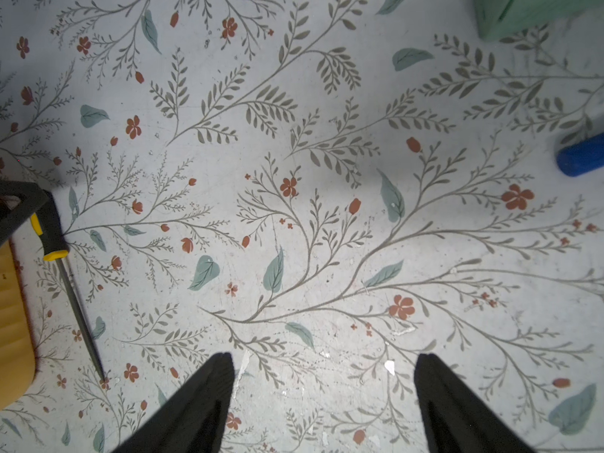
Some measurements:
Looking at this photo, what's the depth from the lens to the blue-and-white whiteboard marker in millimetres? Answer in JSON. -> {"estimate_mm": 129}
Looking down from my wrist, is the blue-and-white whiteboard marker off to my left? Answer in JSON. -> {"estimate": false}
